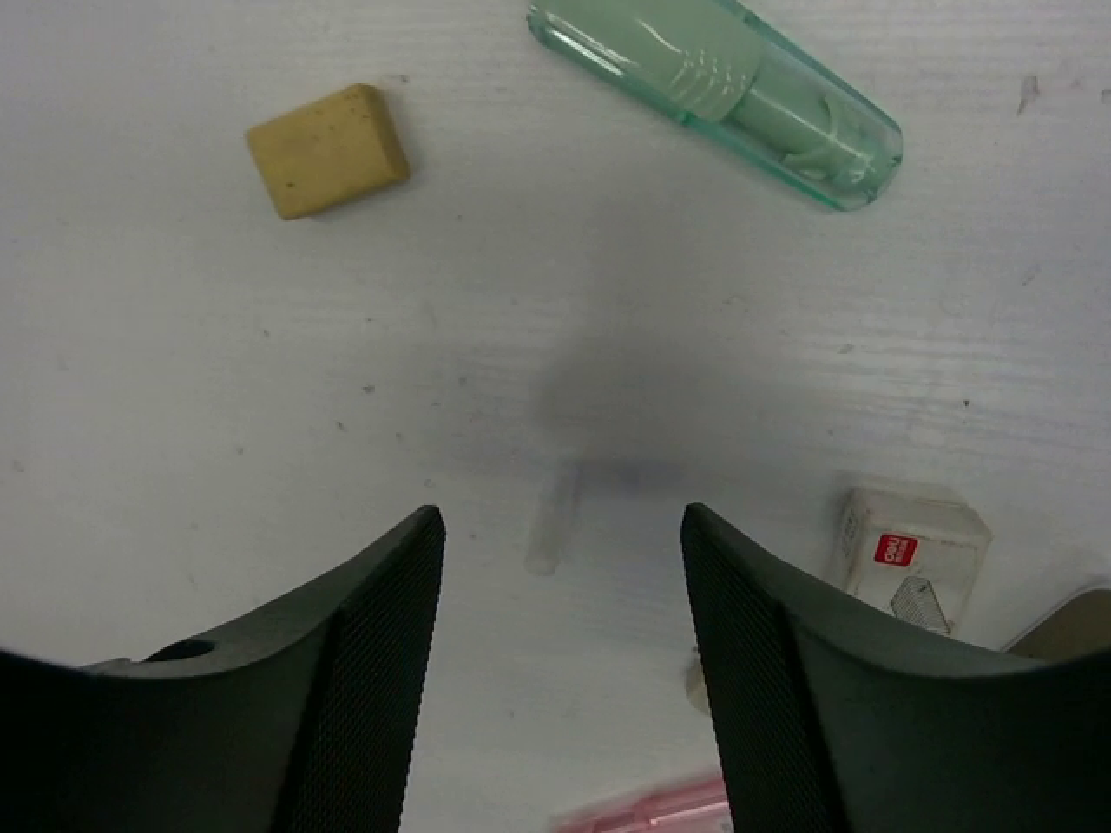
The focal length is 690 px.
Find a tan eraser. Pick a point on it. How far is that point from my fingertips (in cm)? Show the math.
Where the fingertips would meet: pixel (562, 509), depth: about 14.9 cm
Tan eraser: pixel (330, 151), depth: about 15.8 cm
Ahead = object depth - fingertip depth = 15.8 - 14.9 = 0.9 cm
Right of the fingertips: about -5.4 cm
Down from the fingertips: about -8.2 cm
Total distance = sqrt(ahead^2 + right^2 + down^2) = sqrt(0.9^2 + (-5.4)^2 + (-8.2)^2) = 9.9 cm
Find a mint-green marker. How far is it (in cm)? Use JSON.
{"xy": [703, 61], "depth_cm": 13.7}
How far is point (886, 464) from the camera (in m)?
0.173
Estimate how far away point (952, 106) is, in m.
0.143
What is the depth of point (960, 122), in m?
0.144
